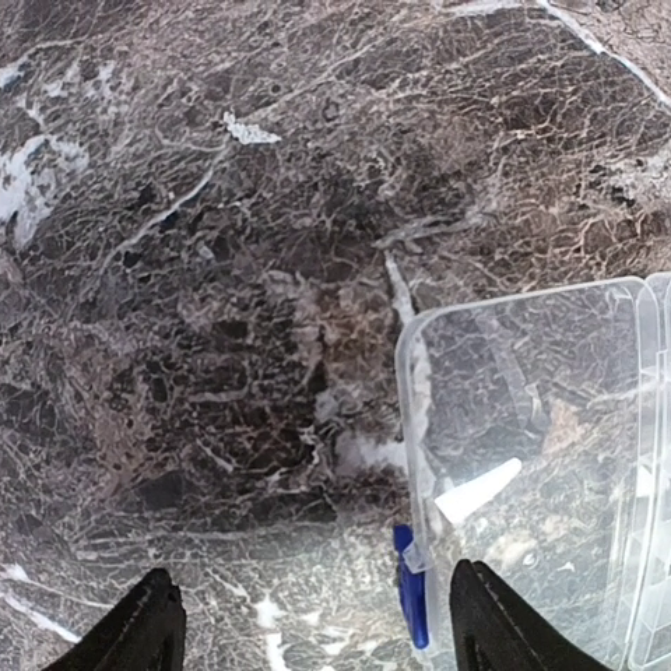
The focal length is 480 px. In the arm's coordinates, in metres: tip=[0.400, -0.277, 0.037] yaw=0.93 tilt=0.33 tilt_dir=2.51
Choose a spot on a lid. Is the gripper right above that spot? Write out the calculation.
Lid: at (530, 446)
Going straight down, the gripper lands at: (319, 546)
Gap right in the image ~ 0.053 m
Gap up in the image ~ 0.024 m
Image right, in the arm's axes = (cos(yaw), sin(yaw)) = (cos(0.93), sin(0.93)) = (0.598, 0.802)
Image up, in the arm's axes = (-sin(yaw), cos(yaw)) = (-0.802, 0.598)
Move = gap right * image right + gap up * image up = 0.053 * (0.598, 0.802) + 0.024 * (-0.802, 0.598) = (0.012, 0.057) m
Target = tip + move = (0.400, -0.277) + (0.012, 0.057) = (0.412, -0.220) m
Distance to move = sqrt(0.012**2 + 0.057**2) = 0.058 m
Lined up (within 0.02 m)? 0.058 >= 0.02, so no
